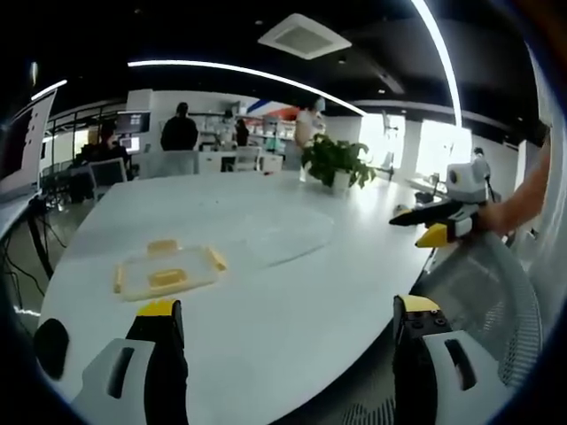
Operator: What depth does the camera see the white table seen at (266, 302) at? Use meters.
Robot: 0.245 meters
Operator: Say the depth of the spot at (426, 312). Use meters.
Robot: 0.065 meters
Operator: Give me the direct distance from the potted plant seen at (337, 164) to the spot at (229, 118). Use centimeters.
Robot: 416.7 centimeters
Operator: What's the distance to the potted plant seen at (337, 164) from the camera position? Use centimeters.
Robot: 82.7 centimeters
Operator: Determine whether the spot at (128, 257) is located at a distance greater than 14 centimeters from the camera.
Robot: Yep
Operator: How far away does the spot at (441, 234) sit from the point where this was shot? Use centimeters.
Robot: 18.7 centimeters
